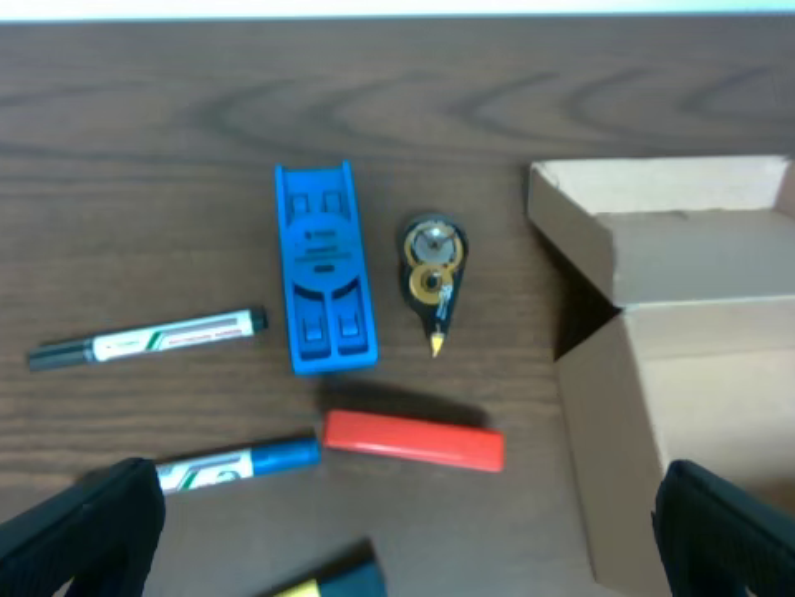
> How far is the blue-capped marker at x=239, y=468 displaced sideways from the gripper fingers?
From here, 9 centimeters left.
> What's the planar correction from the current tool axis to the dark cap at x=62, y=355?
Move 20 centimeters left and 10 centimeters down.
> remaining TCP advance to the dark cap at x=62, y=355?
20 centimeters in the pointing direction.
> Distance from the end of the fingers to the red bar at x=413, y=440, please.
Around 20 centimeters to the red bar at x=413, y=440.
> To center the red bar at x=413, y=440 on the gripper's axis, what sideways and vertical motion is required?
Go 1 centimeter right and 13 centimeters down.
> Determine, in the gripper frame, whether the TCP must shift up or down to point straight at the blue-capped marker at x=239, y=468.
Move the gripper down.
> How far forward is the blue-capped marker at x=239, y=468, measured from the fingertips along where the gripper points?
About 16 centimeters along the axis.
